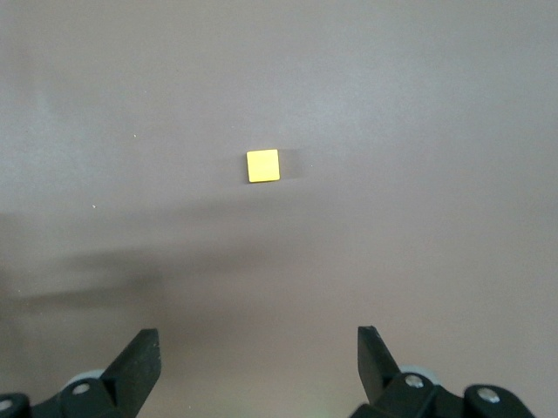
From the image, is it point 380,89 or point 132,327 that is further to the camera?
point 132,327

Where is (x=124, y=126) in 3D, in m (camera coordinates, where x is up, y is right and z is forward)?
(0.147, -0.275, 0.589)

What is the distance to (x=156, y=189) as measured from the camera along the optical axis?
607 millimetres

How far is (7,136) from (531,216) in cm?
95.0

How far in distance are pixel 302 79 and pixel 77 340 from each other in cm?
65.4

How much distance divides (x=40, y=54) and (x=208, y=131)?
312mm

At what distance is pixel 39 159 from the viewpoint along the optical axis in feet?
1.969

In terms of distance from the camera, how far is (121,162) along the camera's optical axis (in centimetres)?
59.9

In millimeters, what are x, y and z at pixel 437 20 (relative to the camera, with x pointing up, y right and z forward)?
(314, 257, 551)

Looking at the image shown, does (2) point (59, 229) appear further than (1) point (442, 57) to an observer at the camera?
Yes

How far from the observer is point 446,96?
57.2cm

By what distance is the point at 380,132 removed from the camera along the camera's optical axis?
0.584 metres

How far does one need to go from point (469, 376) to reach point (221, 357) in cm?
49.3

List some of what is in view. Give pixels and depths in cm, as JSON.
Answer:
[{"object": "block", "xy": [262, 165], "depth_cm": 55.5}]

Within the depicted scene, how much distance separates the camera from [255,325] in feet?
2.128

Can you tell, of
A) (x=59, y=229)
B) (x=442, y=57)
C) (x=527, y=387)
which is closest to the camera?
(x=442, y=57)

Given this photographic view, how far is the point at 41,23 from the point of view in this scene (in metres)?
0.561

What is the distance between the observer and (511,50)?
557 millimetres
